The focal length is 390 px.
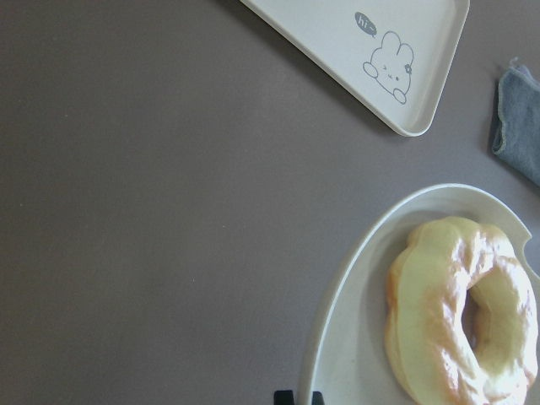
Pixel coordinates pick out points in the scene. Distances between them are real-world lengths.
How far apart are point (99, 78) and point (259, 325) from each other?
20.1 cm

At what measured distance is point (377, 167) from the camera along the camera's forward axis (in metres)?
0.361

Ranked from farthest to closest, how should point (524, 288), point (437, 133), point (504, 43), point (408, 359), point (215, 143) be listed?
point (504, 43) → point (437, 133) → point (215, 143) → point (524, 288) → point (408, 359)

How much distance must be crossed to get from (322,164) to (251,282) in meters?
0.116

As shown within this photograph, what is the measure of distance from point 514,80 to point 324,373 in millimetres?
472

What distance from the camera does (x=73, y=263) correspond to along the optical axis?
9.24 inches

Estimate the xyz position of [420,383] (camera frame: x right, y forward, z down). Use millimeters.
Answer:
(61, 158, 72)

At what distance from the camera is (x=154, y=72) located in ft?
0.885

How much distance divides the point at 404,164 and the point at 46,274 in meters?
0.311

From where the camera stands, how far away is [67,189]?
0.237m

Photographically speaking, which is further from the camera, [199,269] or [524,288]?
[199,269]

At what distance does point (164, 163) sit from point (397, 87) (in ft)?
0.798

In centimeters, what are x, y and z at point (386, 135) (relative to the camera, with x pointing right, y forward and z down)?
(11.0, 37.1, -6.6)

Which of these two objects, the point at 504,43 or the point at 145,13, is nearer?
the point at 145,13

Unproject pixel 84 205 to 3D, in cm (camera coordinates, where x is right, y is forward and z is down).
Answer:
(-11.4, 24.1, 0.0)

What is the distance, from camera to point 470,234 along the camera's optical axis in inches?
7.12

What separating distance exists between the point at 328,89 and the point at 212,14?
0.374ft

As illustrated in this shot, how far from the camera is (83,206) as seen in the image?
240 millimetres

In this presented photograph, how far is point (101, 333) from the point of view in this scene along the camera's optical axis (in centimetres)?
23.8

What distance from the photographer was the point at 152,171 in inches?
10.34

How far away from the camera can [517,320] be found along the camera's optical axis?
181 mm

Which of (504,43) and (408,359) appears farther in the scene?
(504,43)

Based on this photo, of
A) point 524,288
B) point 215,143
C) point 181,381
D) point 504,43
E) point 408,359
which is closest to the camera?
point 408,359
